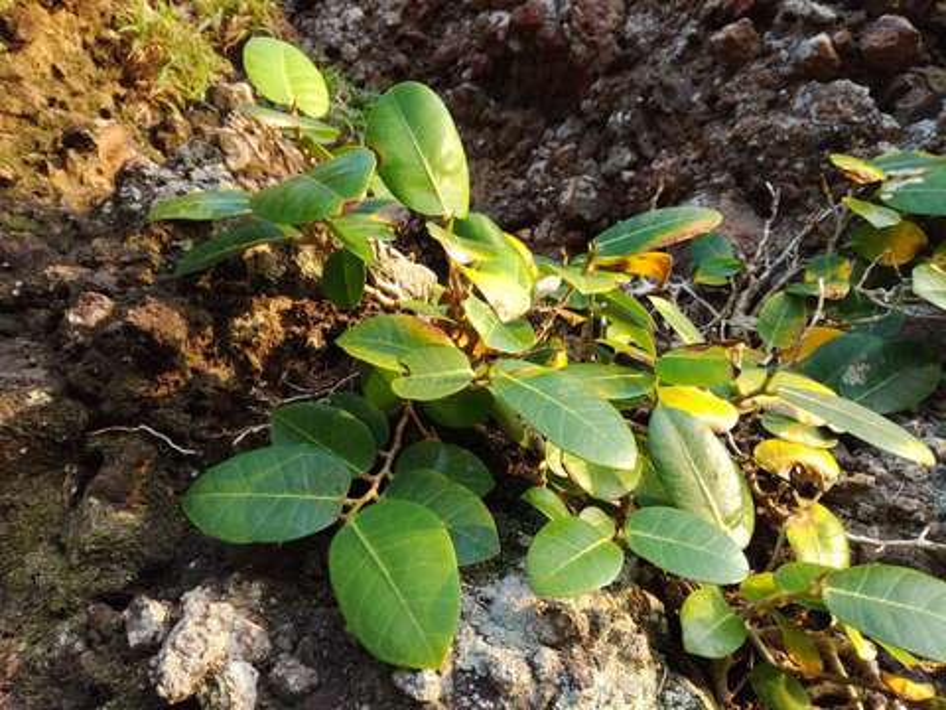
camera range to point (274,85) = 71.7 centimeters
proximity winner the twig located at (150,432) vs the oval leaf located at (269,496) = The oval leaf
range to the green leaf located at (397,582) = 48.9 centimeters
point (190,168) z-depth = 76.9 centimeters
